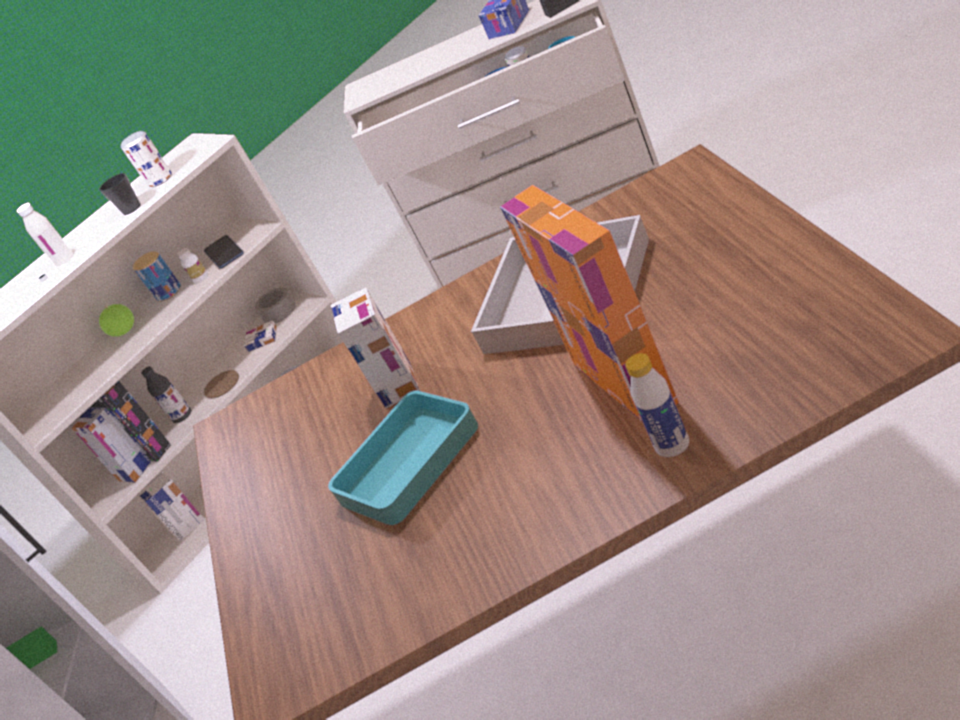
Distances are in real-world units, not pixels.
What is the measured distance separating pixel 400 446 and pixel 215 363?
1.420 metres

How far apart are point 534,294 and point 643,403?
49.3 centimetres

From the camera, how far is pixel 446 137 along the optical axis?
2.469 metres

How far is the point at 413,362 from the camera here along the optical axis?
1.788m

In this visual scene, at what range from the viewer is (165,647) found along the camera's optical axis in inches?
100.74

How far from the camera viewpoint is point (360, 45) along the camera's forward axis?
5.008 meters

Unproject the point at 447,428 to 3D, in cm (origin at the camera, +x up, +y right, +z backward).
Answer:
(-10.3, -4.9, -161.6)

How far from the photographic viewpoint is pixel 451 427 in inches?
63.52

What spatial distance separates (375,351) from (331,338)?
148.4 centimetres

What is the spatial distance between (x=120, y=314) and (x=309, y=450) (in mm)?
1116

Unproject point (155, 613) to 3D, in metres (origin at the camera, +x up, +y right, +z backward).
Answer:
(-0.631, -0.808, -2.667)

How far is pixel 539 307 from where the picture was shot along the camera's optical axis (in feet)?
5.756

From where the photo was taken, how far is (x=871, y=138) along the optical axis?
9.680 feet

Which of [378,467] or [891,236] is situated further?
[891,236]

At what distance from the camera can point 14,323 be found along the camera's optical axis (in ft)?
7.674

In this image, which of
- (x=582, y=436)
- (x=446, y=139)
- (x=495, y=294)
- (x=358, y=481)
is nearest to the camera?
(x=582, y=436)

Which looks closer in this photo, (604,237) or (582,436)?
(604,237)
